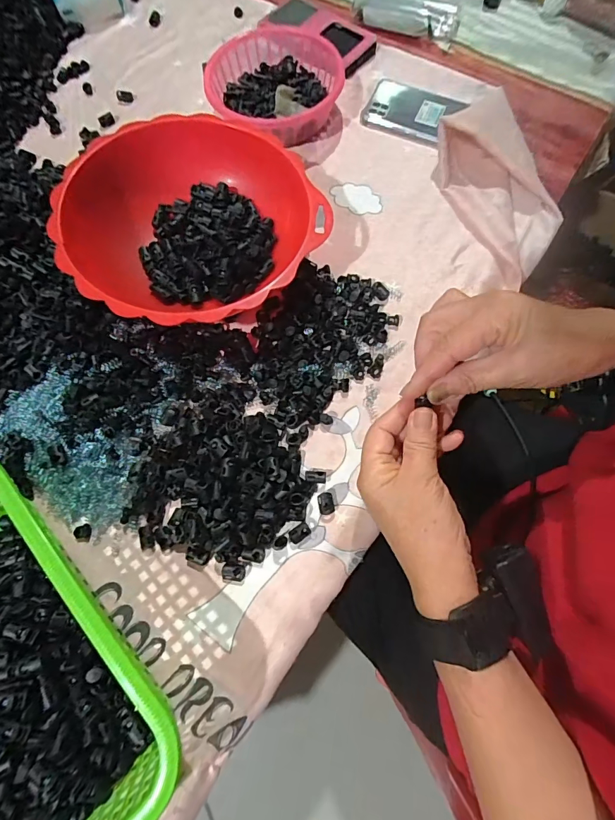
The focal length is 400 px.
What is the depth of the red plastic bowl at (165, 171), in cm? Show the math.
Edge pixels: (47, 223), (334, 223)
Physical size ≈ 30.1 cm
Size in the image = 334 − 47 = 287 px
Distance = focal length × physical size / size in the image = 400 × 30.1 / 287 = 42.0 cm
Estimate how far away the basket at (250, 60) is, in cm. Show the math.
Edge pixels: (212, 54), (333, 109)
Physical size ≈ 17.1 cm
Size in the image = √((333 − 212)² + (109 − 54)²) = 133 px
Distance = focal length × physical size / size in the image = 400 × 17.1 / 133 = 51.4 cm
